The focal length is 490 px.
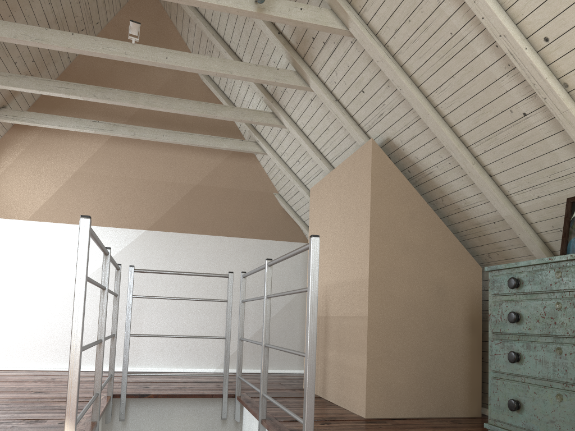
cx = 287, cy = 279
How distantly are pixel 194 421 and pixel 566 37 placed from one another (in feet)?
10.2

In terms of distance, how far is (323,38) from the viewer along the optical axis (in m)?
2.57

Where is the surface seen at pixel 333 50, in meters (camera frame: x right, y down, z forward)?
(0.24, -1.20, 2.58)

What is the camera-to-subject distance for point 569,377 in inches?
65.2

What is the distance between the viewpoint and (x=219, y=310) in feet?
15.4

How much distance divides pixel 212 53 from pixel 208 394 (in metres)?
2.43

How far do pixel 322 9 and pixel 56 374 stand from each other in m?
3.37

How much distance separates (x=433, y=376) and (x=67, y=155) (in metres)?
3.34

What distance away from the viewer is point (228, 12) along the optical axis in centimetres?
222

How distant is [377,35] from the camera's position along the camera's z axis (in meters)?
2.27

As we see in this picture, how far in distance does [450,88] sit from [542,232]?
834 mm

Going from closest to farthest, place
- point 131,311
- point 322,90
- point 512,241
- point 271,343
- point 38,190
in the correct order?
point 512,241 < point 322,90 < point 131,311 < point 38,190 < point 271,343

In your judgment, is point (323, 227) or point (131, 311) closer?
point (131, 311)

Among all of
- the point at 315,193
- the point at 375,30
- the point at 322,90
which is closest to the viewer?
the point at 375,30

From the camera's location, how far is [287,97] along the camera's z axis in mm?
3256

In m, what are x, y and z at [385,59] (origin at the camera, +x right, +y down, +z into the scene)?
(0.45, -1.02, 2.29)

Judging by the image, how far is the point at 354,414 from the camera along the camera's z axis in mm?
2740

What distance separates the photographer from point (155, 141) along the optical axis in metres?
4.16

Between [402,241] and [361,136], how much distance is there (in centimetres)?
67

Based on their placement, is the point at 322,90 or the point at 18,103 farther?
the point at 18,103

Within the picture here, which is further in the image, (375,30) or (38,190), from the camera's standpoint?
(38,190)

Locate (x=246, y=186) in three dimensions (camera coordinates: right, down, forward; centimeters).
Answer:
(-37, -85, 452)

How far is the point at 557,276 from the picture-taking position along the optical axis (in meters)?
1.73
